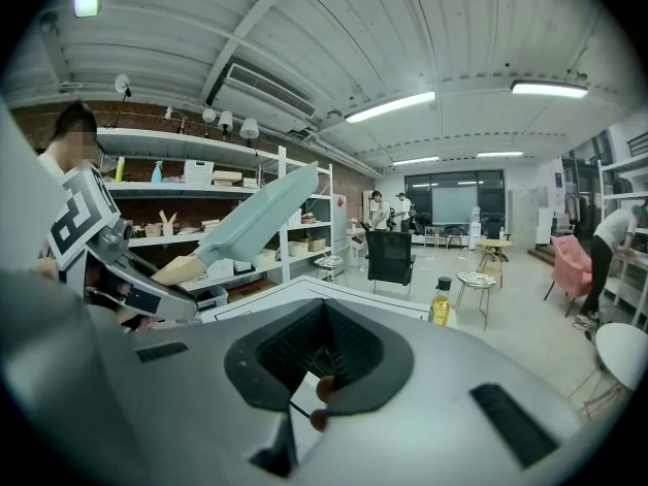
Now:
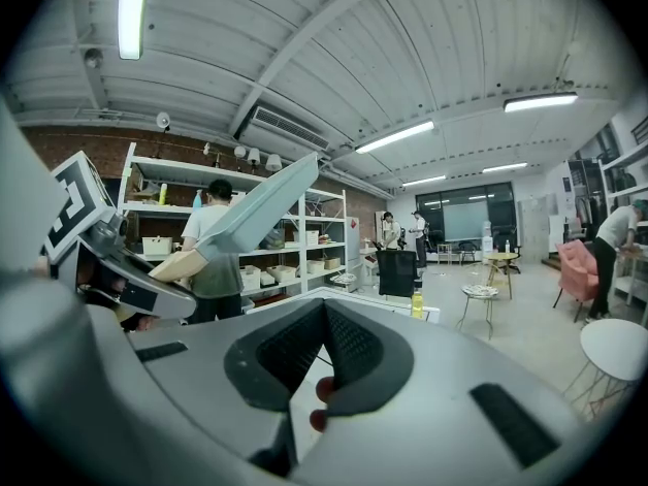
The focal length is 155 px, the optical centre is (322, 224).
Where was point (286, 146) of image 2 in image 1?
[265, 111]
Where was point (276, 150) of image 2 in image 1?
[253, 115]
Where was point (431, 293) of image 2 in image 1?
[421, 277]
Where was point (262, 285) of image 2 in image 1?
[237, 271]
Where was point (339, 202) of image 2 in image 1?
[326, 178]
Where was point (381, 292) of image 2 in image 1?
[370, 276]
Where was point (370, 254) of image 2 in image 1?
[357, 235]
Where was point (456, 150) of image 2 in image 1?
[452, 130]
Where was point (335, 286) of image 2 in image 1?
[320, 270]
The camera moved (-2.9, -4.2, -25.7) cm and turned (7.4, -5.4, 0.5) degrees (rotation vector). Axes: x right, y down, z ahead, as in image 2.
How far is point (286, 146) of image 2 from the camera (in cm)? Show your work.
In image 1: (265, 111)
Lens distortion: too large to triangulate
Estimated depth ≈ 230.7 cm
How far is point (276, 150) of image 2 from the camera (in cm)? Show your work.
In image 1: (253, 115)
Lens distortion: too large to triangulate
Estimated depth ≈ 242.1 cm
